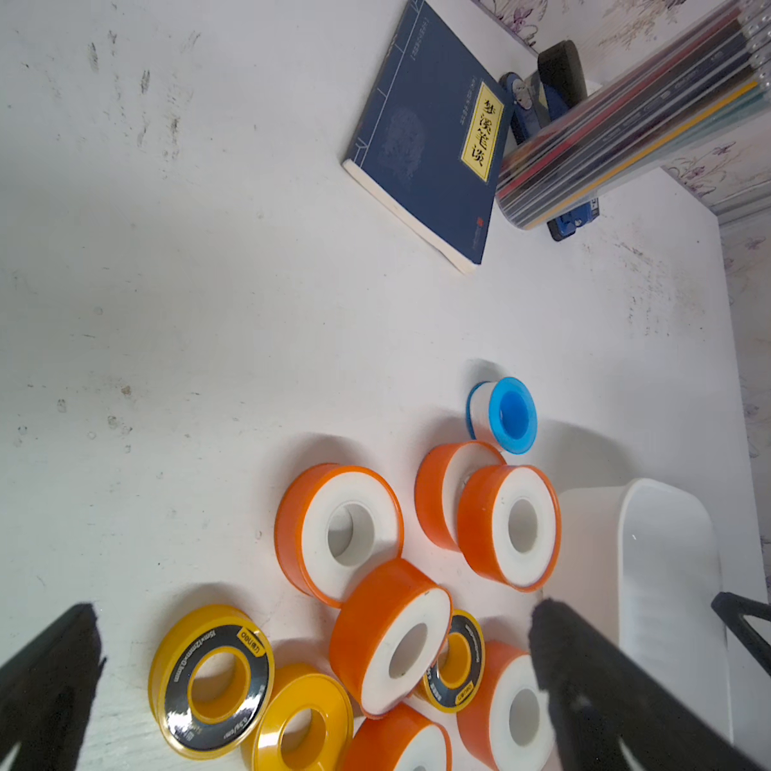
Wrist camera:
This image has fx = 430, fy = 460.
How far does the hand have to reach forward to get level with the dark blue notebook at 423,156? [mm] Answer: About 304 millimetres, forward only.
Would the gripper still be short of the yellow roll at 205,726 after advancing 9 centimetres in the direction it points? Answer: No
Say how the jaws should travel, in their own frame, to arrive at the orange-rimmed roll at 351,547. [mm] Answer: Go 13 millimetres to the right, 109 millimetres down and 123 millimetres forward.
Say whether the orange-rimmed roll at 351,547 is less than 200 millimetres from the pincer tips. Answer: Yes
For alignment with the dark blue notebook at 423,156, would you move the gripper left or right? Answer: Right for the dark blue notebook at 423,156.
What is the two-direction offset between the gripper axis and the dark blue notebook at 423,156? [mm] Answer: Aligning the claw with the dark blue notebook at 423,156 in the end effector's frame takes 72 millimetres to the right and 82 millimetres up.
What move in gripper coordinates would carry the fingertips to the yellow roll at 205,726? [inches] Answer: In the gripper's frame, the offset from the fingertips to the yellow roll at 205,726 is 2.2 inches to the left, 5.0 inches down and 1.7 inches forward.
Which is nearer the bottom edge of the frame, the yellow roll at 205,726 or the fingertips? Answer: The yellow roll at 205,726 is closer to the bottom edge than the fingertips.
